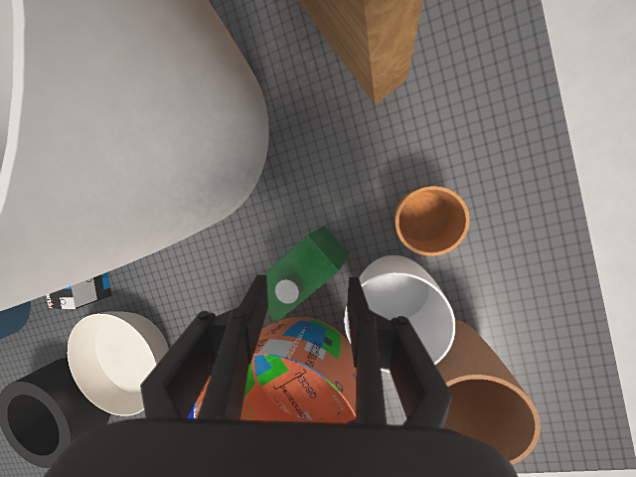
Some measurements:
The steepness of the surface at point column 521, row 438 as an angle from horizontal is 90 degrees.
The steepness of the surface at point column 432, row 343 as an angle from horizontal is 89 degrees.
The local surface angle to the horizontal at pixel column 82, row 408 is 90 degrees.
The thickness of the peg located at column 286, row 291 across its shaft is 0.7 inches.
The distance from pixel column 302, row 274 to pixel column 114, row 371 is 11.5 inches.
